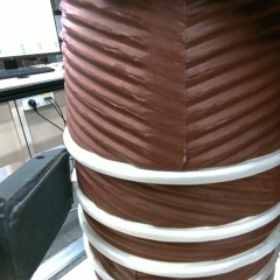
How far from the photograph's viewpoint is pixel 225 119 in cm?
5.6

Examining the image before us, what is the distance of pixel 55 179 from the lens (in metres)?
0.084

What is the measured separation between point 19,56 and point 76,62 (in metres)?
1.754

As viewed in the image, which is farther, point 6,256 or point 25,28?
point 25,28

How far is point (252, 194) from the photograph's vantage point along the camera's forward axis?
62 millimetres

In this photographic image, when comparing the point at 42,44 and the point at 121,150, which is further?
the point at 42,44

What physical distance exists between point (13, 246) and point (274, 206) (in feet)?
0.227

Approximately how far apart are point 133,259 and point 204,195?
0.028 meters

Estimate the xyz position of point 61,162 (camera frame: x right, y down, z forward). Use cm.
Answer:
(-2.6, 0.8, 8.8)

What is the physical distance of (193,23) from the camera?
4.9 centimetres

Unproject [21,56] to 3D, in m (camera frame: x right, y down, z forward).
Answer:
(-0.716, -0.507, 1.597)

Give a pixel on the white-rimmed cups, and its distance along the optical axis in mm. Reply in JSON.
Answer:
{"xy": [182, 145], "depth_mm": 57}

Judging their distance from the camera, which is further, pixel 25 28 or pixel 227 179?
pixel 25 28

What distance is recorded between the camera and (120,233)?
2.75 inches

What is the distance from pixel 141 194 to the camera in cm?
6.2

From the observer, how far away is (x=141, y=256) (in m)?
0.069

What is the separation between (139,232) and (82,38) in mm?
49

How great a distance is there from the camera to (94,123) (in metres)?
0.064
